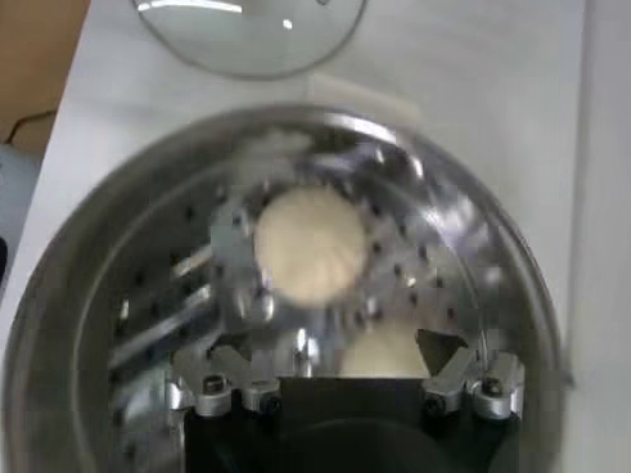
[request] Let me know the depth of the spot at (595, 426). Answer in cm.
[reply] 47.2
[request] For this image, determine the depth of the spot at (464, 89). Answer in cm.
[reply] 52.2
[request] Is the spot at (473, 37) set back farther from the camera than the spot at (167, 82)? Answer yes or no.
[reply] yes
